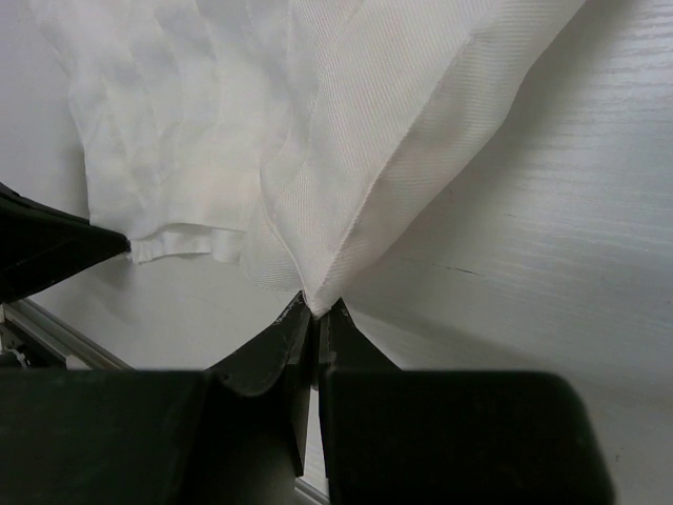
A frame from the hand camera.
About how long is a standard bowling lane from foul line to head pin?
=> It is about 18 metres (60 feet) long.
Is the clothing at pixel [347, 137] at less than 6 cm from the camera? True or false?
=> False.
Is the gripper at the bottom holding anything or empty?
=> Holding white fabric
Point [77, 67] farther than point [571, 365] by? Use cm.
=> ~13.3 cm.
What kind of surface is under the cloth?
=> A pale, wood-grained surface
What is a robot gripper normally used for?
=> It is used for grasping and moving objects.
